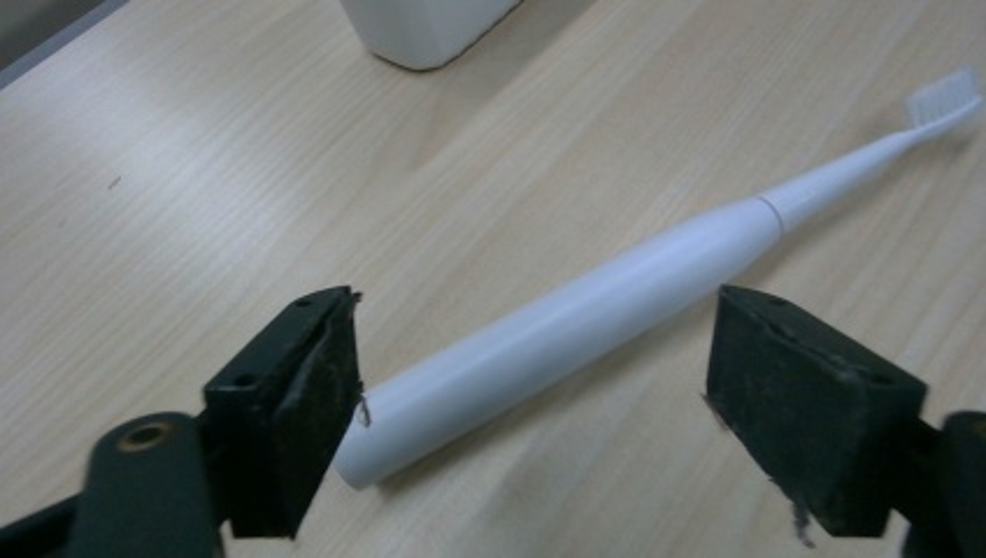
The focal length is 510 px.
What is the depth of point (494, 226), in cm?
19.6
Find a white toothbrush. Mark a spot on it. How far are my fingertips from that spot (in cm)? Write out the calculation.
Where the fingertips would meet: pixel (536, 312), depth: about 11.4 cm
White toothbrush: pixel (538, 342), depth: about 14.7 cm
Forward = object depth - fingertip depth = 14.7 - 11.4 = 3.3 cm
Right of the fingertips: about 0.3 cm
Down from the fingertips: about 1.1 cm
Distance = sqrt(forward^2 + right^2 + down^2) = sqrt(3.3^2 + 0.3^2 + 1.1^2) = 3.5 cm
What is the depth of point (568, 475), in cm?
14.5
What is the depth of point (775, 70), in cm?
20.2
